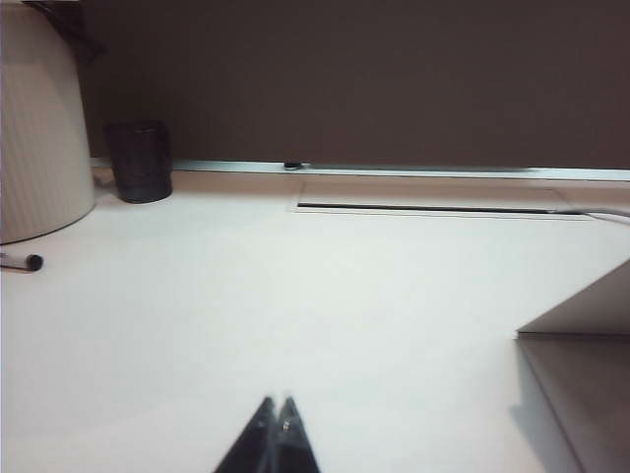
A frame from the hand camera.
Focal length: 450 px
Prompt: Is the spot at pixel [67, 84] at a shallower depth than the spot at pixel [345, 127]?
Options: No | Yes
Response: Yes

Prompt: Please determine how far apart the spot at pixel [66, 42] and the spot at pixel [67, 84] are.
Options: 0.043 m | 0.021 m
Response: 0.043 m

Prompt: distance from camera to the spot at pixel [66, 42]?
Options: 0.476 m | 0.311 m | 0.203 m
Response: 0.476 m

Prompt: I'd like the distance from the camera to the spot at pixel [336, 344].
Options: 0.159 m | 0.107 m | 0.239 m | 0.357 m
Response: 0.357 m

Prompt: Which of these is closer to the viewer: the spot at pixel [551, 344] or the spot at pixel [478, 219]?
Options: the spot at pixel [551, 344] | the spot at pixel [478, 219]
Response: the spot at pixel [551, 344]

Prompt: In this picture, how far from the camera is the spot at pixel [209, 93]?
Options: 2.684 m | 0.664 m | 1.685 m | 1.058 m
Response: 0.664 m

